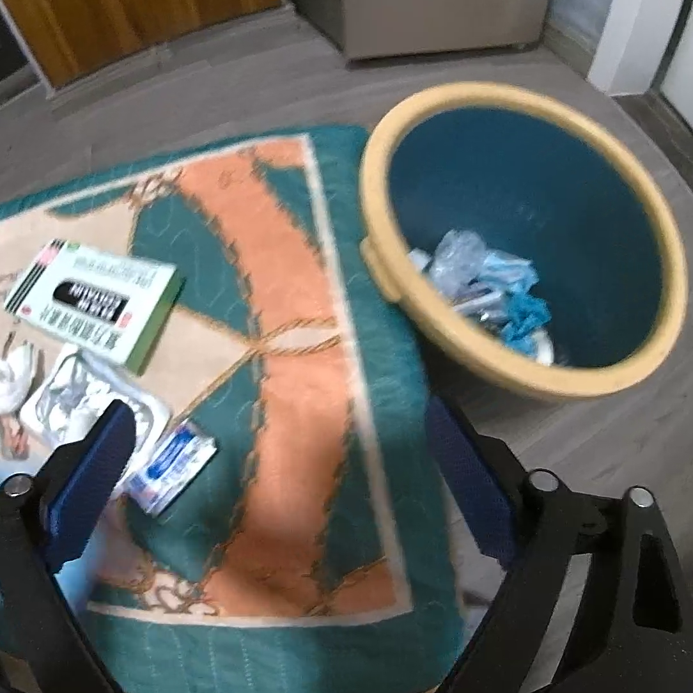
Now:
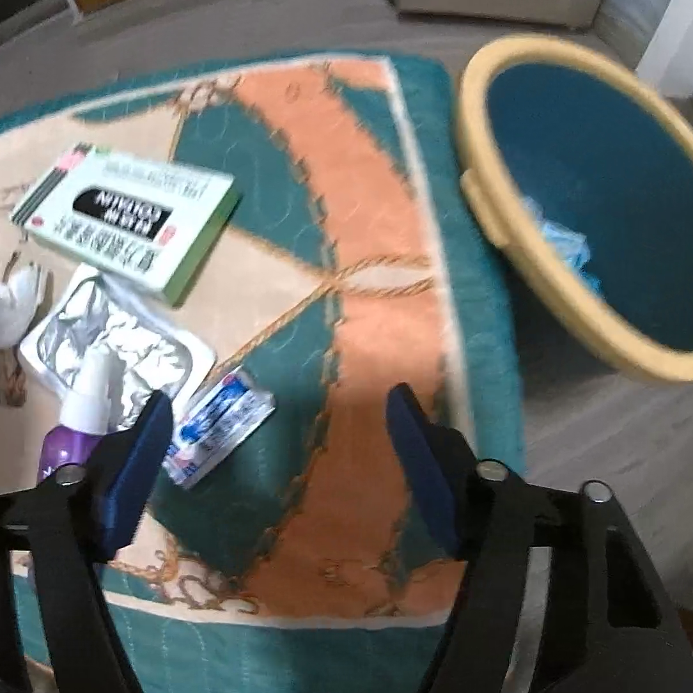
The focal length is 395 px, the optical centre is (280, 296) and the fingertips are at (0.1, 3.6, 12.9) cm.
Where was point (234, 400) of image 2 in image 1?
[185, 444]
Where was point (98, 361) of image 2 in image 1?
[81, 420]
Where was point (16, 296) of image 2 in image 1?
[14, 370]
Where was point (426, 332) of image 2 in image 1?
[335, 380]
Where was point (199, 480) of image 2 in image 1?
[163, 509]
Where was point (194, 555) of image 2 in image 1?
[165, 568]
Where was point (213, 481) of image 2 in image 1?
[174, 509]
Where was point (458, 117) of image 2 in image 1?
[359, 188]
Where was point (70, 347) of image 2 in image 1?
[60, 410]
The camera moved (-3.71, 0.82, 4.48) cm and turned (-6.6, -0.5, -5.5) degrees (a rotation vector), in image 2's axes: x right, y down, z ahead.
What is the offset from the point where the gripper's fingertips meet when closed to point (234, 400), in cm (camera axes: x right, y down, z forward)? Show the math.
In image 1: (185, 444)
Lens distortion: too large to triangulate
Estimated depth ≈ 16.3 cm
Right of the camera = (x - centre x) × depth / focal length = (234 - 280) × 16.3 / 395 = -1.9 cm
Down from the camera = (y - centre y) × depth / focal length = (400 - 296) × 16.3 / 395 = 4.3 cm
From the fingertips = (right, down, depth) - fingertips = (-1.9, 4.3, 16.3) - (0.1, 3.6, 12.9) = (-2.0, 0.7, 3.4) cm
Is that point where the fingertips would close? no
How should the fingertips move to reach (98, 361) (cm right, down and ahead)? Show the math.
In image 1: (81, 420)
Lens distortion: too large to triangulate
Estimated depth ≈ 16.0 cm
Right of the camera ≈ -8.1 cm
Down from the camera ≈ 2.9 cm
From the fingertips = (right, down, depth) - fingertips = (-8.1, 2.9, 16.0) - (0.1, 3.6, 12.9) = (-8.2, -0.7, 3.1) cm
Is that point where the fingertips would close? no
